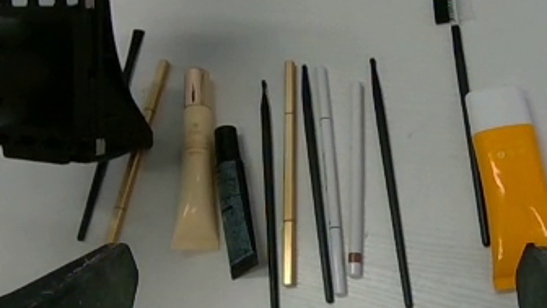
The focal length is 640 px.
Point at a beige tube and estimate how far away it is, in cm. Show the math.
Position in the image: (199, 207)
Edges: (195, 69), (195, 250)
Span in pixels = 250 - 69 = 181 px
Real span ≈ 12.4 cm
Distance from the camera = focal length × real span / span in pixels = 640 × 12.4 / 181 = 43.8 cm
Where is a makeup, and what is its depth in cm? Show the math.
Position in the image: (235, 202)
Edges: (224, 126), (245, 273)
Span in pixels = √((245 - 224)² + (273 - 126)²) = 148 px
Real span ≈ 9.7 cm
Distance from the camera = focal length × real span / span in pixels = 640 × 9.7 / 148 = 41.9 cm
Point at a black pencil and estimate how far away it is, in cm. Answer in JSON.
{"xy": [376, 82], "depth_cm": 41.7}
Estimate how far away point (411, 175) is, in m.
0.391
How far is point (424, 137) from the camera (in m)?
0.397
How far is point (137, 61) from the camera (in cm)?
47.3
